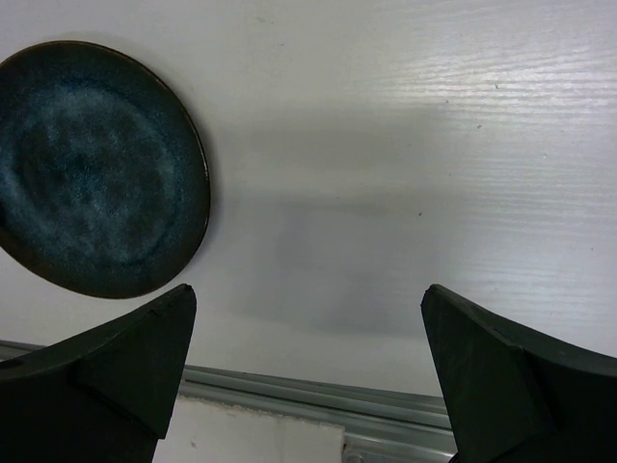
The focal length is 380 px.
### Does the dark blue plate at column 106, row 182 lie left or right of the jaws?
For alignment with the dark blue plate, the direction of travel is left.

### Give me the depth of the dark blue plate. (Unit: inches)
The dark blue plate is at a depth of 9.9 in.

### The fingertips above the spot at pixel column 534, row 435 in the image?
Yes.

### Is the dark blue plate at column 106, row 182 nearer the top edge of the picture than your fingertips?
Yes.

